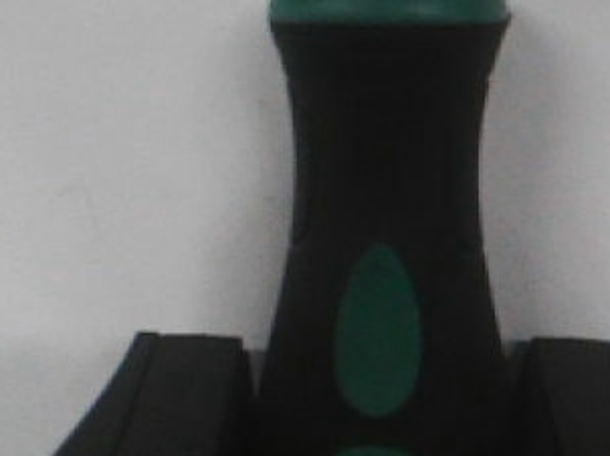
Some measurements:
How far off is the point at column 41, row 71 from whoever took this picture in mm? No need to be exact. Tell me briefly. Roughly 121 mm.
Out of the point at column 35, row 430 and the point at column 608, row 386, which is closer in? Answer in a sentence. The point at column 608, row 386 is closest.
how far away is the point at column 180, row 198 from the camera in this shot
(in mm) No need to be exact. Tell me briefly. About 122 mm.
